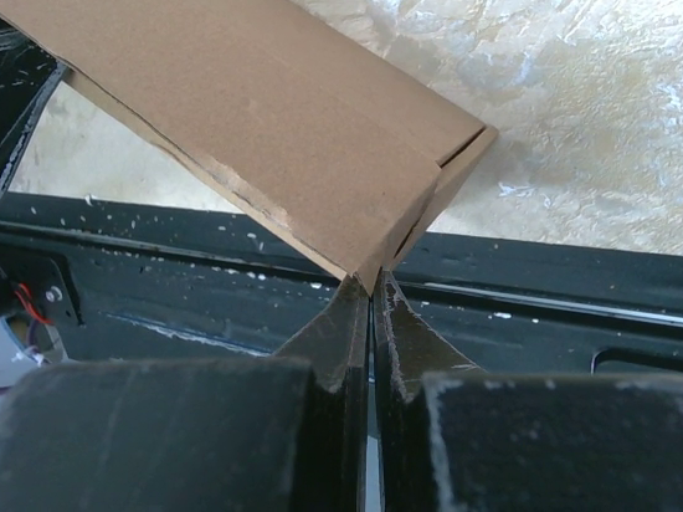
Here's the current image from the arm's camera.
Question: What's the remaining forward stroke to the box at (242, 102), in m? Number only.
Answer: 0.044

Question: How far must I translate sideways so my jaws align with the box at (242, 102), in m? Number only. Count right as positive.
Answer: -0.040

